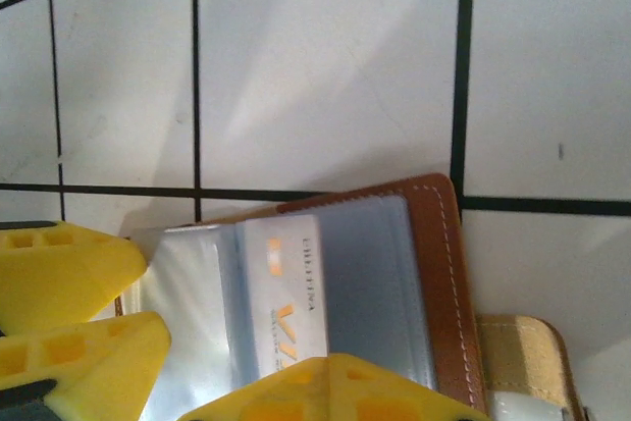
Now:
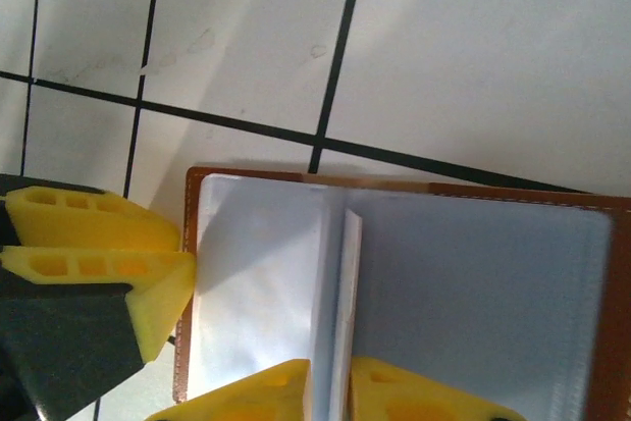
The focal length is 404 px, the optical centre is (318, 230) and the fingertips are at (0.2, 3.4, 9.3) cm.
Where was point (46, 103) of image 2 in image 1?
out of view
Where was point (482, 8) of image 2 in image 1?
[287, 61]
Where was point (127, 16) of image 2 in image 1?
[39, 117]
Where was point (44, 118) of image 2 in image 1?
out of view
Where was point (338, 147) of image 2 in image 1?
[211, 194]
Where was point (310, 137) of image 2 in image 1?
[190, 190]
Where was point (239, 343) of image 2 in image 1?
[173, 379]
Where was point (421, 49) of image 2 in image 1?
[253, 102]
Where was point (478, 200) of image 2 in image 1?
[309, 209]
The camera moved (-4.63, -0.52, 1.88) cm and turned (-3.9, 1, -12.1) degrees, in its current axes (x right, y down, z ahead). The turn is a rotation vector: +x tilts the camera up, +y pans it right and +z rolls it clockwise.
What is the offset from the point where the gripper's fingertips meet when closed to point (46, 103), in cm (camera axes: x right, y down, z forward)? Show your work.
In image 1: out of view, so can't triangulate
Depth ~ 22.4 cm
Right of the camera ~ -15.3 cm
Down from the camera ~ -7.1 cm
Offset = (right, down, depth) - fingertips = (-15.3, -7.1, 22.4) - (0.2, 3.4, 9.3) = (-15.5, -10.5, 13.1) cm
Between the fingers? no
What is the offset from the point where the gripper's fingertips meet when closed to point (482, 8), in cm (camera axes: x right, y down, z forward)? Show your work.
In image 1: (287, 61)
Lens distortion: small
Corrected for the turn = (287, 61) rotated by (3.9, -1, 12.1) degrees = (319, 24)
Shift in x = 319 - 482 = -163 px
Pixels from centre = 319 - 318 = 1 px
Depth = (focal length * move right - pixels from centre * move ahead) / shift = (404 * (-4.63) - 1 * 1.88) / (-163) = (-1870.52 - 1.88) / (-163) = -1872.4 / (-163) = 11.5 cm
Right of the camera = (x - centre x) * depth / focal length = (482 - 318) * 11.5 / 404 = 4.7 cm
Down from the camera = (y - centre y) * depth / focal length = (8 - 230) * 11.5 / 404 = -6.3 cm
Offset = (right, down, depth) - fingertips = (4.7, -6.3, 11.5) - (0.2, 3.4, 9.3) = (4.5, -9.7, 2.2) cm
Between the fingers? no
